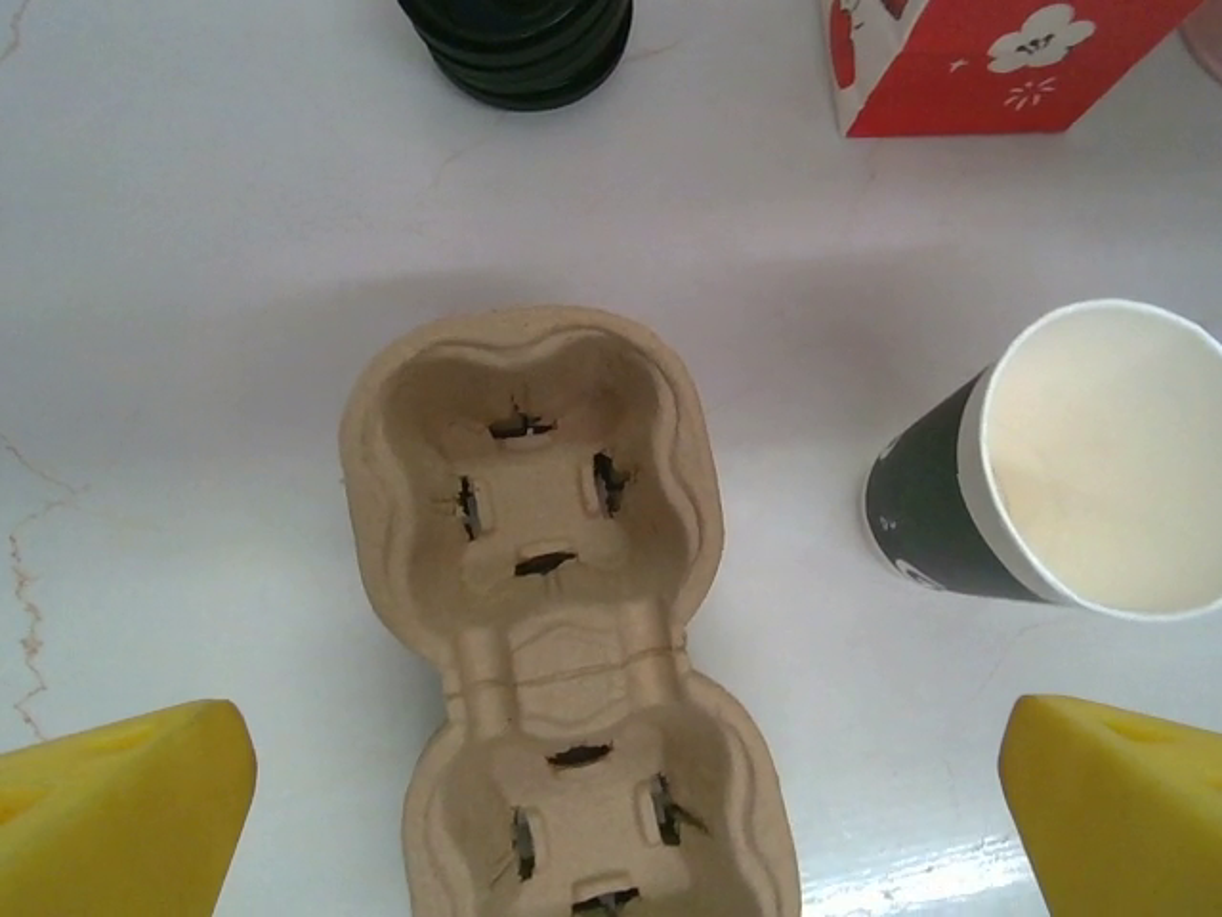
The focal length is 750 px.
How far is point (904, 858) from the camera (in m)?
0.275
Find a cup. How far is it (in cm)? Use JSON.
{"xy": [1117, 526], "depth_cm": 23.5}
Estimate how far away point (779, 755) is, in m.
0.279
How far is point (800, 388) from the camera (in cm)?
31.0
